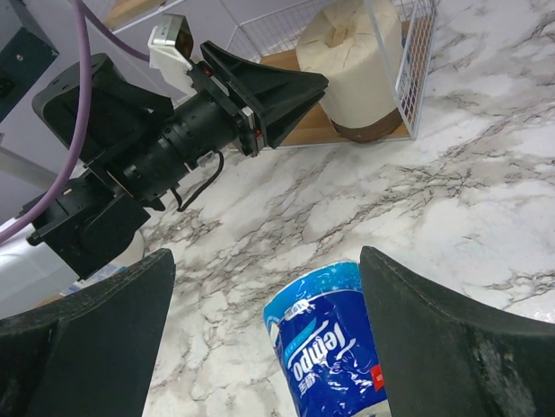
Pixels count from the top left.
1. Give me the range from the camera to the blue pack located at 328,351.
Its depth is about 25.6 centimetres.
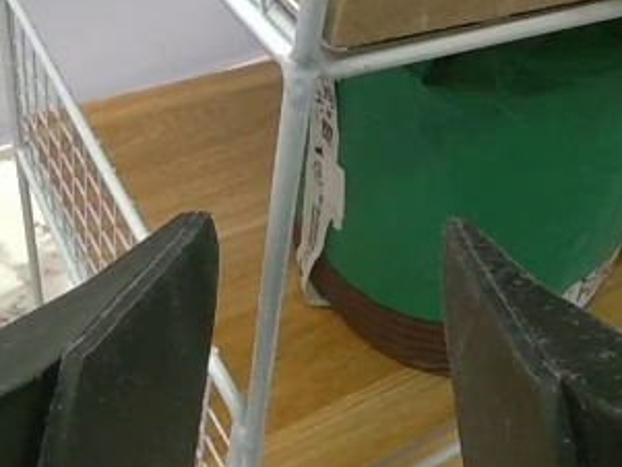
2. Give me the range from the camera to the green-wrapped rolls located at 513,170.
Its depth is about 20.5 centimetres.
